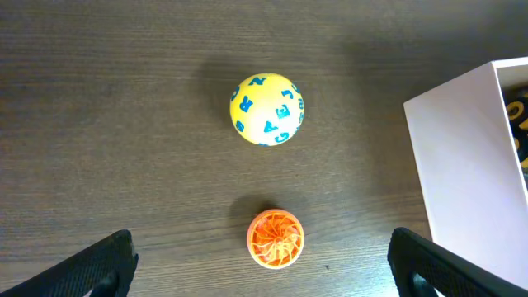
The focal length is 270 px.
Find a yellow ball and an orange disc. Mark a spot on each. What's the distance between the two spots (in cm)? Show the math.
Yellow ball: pixel (266, 98), depth ≈ 21.6 cm
Orange disc: pixel (275, 233), depth ≈ 23.7 cm
Gap across the image ≈ 11.6 cm
Depth gap = 23.7 - 21.6 = 2.1 cm
Distance = √(gap across the image² + depth gap²) = √(11.6² + 2.1²) = 11.8 cm
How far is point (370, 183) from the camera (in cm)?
28.5
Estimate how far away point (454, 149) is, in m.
0.230
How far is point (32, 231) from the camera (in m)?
0.237
